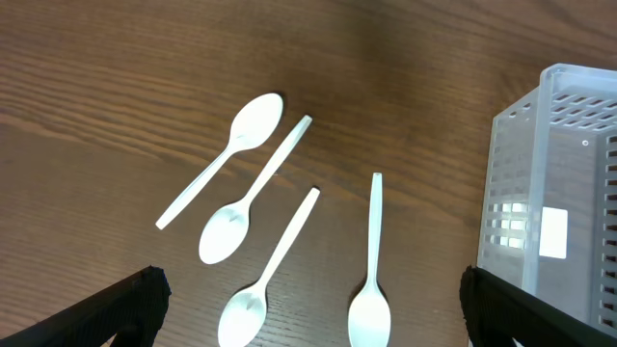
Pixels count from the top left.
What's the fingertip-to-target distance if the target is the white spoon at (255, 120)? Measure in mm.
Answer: 225
